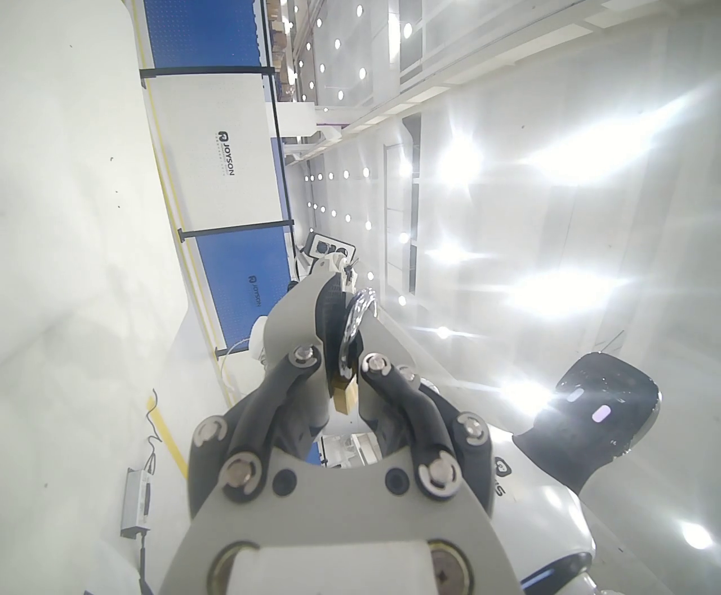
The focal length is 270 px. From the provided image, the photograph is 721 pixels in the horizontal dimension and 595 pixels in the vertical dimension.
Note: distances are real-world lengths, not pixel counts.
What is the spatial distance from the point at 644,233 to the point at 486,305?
7.259 feet

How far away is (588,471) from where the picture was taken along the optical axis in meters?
0.408

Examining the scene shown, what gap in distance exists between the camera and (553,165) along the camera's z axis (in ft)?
11.032

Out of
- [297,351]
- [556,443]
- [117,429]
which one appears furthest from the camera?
[556,443]

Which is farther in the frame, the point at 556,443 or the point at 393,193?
the point at 393,193

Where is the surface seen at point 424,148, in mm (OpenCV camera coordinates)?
(1344, -2691, 4810)

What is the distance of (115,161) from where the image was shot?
360 mm

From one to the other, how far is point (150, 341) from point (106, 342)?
0.412 feet

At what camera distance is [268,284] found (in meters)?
3.064

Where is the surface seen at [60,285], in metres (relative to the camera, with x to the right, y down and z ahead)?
(-0.260, -0.010, 0.225)

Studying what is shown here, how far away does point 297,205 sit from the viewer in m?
7.462

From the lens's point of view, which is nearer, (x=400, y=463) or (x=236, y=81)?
(x=400, y=463)

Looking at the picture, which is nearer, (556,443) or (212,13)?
(556,443)

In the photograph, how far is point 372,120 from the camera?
17.283ft

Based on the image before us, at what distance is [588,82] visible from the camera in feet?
9.497

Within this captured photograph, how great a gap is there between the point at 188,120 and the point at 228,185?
0.613 meters

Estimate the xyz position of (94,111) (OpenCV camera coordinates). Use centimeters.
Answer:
(-32.3, -23.4, 30.9)

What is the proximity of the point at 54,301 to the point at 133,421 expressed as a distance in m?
0.184

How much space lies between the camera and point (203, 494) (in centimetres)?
6.0

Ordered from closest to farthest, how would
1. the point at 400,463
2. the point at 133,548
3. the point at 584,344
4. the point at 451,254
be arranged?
the point at 400,463
the point at 133,548
the point at 584,344
the point at 451,254

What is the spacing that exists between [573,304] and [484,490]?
484.2 cm

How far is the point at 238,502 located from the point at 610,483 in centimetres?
464.0

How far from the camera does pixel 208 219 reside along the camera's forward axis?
2.651 m
